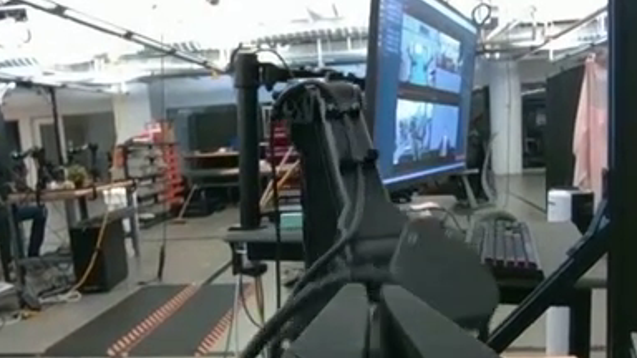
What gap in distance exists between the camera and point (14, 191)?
14.225 ft

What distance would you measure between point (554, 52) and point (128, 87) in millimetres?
4088

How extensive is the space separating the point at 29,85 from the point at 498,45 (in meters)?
4.392

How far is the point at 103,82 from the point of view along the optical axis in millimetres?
5393

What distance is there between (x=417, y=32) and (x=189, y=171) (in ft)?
15.328

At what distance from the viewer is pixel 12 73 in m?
5.245

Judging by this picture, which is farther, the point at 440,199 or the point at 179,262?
the point at 179,262

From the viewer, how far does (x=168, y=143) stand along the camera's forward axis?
539.6 cm

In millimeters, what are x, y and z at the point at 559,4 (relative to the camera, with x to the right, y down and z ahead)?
(2100, -1517, 4726)

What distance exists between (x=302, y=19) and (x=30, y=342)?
3.427 metres

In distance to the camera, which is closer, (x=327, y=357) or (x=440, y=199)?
(x=327, y=357)

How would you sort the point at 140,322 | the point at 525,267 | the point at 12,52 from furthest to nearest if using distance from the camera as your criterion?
the point at 12,52 → the point at 140,322 → the point at 525,267

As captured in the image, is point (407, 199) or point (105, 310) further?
point (105, 310)

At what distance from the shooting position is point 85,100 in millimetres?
5409

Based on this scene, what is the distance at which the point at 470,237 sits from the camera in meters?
1.205

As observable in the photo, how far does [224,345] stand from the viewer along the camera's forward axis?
302.4 cm

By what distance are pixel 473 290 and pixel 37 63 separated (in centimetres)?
580.5

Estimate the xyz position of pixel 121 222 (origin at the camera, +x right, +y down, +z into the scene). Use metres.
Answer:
(-1.707, 0.386, 4.665)

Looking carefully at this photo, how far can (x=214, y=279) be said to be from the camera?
4279 millimetres

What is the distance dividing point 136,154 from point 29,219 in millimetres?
1184

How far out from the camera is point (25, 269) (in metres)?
4.334

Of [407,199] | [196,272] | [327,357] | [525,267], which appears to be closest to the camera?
[327,357]

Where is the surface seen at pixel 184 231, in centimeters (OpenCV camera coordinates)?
(-140.6, 55.6, 565.6)
